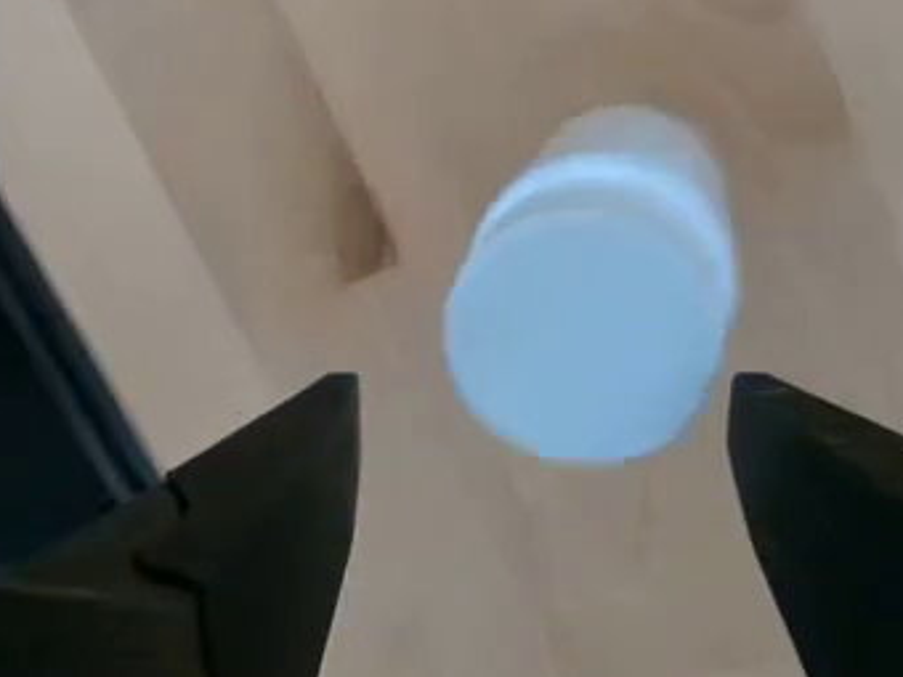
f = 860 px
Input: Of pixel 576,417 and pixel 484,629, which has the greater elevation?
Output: pixel 576,417
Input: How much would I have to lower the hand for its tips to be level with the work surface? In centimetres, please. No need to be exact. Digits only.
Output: 7
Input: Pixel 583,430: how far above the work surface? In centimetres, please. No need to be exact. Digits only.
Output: 7
